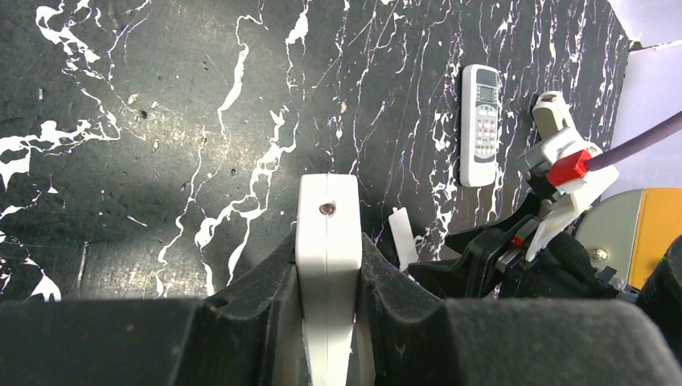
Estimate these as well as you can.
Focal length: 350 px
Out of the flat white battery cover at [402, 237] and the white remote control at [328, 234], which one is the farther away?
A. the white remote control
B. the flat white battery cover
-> B.
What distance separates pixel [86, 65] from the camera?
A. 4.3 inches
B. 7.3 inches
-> B.
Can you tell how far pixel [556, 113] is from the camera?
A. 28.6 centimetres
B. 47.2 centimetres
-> B.
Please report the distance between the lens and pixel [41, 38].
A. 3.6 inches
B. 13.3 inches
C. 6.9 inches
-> C.
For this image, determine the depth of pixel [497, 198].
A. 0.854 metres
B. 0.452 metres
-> B.
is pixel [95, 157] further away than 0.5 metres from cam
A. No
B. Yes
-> A.
